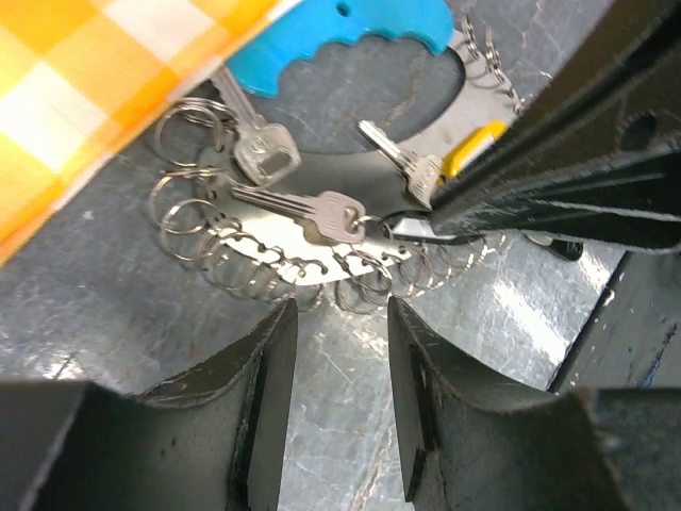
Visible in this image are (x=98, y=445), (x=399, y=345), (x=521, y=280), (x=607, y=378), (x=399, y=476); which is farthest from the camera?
(x=607, y=378)

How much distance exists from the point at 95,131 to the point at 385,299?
12.7 centimetres

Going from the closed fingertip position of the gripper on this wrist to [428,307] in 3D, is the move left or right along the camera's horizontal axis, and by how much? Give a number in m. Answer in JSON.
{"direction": "right", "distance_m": 0.040}

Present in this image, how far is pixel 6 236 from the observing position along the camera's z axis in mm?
124

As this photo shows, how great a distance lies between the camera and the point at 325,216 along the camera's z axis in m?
0.170

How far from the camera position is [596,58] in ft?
0.335

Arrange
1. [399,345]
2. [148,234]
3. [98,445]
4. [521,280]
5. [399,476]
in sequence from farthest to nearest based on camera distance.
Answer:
[521,280]
[399,476]
[148,234]
[399,345]
[98,445]

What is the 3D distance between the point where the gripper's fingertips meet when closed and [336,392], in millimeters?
47

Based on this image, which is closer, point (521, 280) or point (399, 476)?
point (399, 476)

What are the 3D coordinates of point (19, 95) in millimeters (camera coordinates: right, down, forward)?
(-100, -50, 127)

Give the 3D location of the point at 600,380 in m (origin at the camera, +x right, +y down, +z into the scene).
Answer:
(0.151, 0.074, 0.246)

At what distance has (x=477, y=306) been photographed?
209mm

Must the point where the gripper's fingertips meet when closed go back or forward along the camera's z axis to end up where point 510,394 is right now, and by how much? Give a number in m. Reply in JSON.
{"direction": "back", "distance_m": 0.077}

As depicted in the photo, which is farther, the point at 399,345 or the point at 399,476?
the point at 399,476

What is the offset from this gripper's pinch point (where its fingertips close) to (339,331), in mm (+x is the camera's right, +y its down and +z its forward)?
(-1, 13, 28)

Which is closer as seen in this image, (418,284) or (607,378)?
(418,284)

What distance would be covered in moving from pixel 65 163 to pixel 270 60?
8.3cm

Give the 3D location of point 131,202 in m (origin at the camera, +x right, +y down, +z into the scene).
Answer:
(-0.075, -0.019, 0.145)

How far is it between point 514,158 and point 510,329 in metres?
0.120

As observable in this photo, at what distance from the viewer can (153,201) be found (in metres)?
0.148

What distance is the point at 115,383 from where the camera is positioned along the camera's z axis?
14.1cm

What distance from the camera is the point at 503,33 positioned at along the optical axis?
0.223 meters

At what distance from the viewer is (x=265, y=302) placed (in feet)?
0.539

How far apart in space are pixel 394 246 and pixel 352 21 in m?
0.099

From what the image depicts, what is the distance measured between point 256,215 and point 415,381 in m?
0.099

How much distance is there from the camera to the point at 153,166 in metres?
0.148

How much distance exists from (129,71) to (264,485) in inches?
5.26
